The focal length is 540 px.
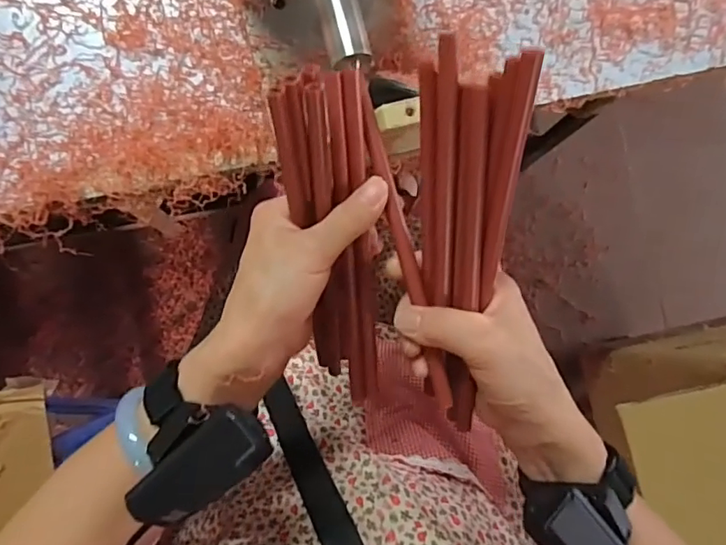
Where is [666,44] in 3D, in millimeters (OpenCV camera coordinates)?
(228, -171, 404)

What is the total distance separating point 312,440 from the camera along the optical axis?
0.422 meters

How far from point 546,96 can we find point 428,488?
0.981ft

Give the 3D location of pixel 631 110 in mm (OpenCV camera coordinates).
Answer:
(588, -354, 1178)

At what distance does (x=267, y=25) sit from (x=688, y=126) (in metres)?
1.121

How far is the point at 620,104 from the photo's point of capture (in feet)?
3.861

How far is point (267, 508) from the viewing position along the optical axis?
37.9cm

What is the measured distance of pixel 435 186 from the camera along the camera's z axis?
0.285 metres

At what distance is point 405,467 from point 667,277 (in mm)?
1049

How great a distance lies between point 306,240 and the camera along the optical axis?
293 millimetres

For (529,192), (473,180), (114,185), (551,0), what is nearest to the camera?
(473,180)

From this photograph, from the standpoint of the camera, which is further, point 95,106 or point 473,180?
point 95,106

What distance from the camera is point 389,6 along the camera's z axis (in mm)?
376

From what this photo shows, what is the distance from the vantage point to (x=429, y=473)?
0.409 m

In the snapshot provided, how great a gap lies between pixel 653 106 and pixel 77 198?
1.200 metres

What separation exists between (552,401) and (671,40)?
29.7cm

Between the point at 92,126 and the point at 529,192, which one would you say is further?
the point at 529,192

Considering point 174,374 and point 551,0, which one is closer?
point 174,374

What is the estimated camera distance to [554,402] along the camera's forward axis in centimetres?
29.8

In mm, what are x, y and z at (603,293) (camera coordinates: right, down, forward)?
(535, 46, 1196)

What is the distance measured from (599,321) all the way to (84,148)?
1.085 m

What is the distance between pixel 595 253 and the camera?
3.901ft

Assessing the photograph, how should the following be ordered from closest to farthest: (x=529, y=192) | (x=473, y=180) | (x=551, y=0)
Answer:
(x=473, y=180)
(x=551, y=0)
(x=529, y=192)
